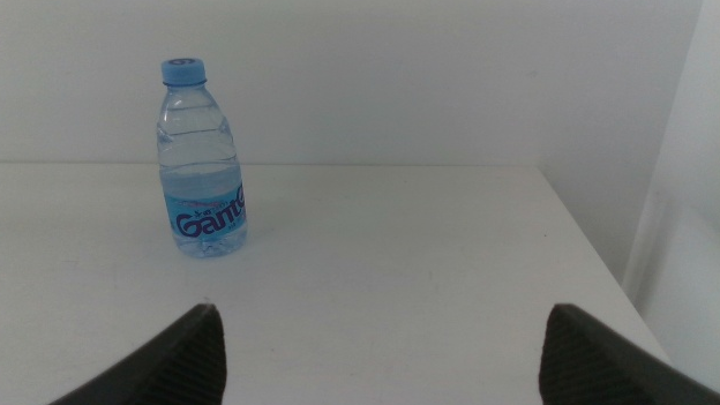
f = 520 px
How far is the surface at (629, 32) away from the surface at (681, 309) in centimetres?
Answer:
30.8 cm
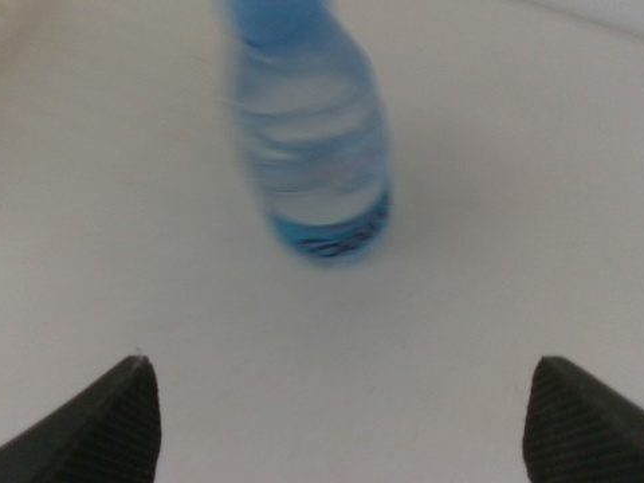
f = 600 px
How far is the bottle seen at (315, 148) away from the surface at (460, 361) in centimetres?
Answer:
13.8 cm
